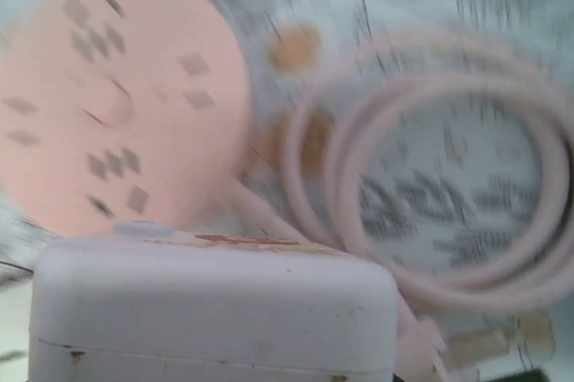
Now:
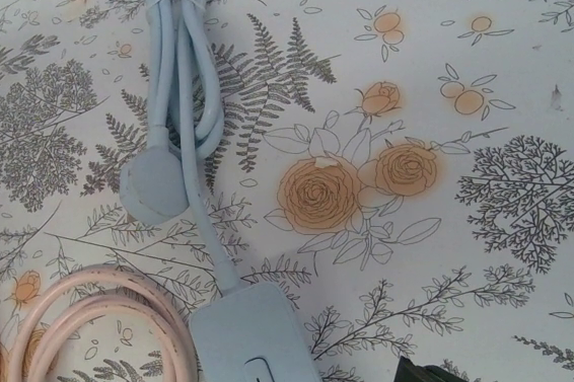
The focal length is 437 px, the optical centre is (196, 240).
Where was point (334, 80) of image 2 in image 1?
out of view
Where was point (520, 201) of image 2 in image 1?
out of view
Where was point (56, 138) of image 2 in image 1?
out of view
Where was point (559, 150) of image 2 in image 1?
out of view
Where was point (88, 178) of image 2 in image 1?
out of view
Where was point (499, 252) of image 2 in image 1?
out of view
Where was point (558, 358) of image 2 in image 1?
out of view
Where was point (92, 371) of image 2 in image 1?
[394, 185]
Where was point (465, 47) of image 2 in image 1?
out of view
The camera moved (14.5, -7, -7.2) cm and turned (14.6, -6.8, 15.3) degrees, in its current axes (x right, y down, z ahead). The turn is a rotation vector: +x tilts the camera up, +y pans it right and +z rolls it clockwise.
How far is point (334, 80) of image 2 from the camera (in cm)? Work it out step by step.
In image 1: out of view, so can't triangulate
Depth by eye ≈ 22.7 cm
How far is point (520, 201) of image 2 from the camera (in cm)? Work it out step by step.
In image 1: out of view, so can't triangulate
Depth by eye ≈ 18.4 cm
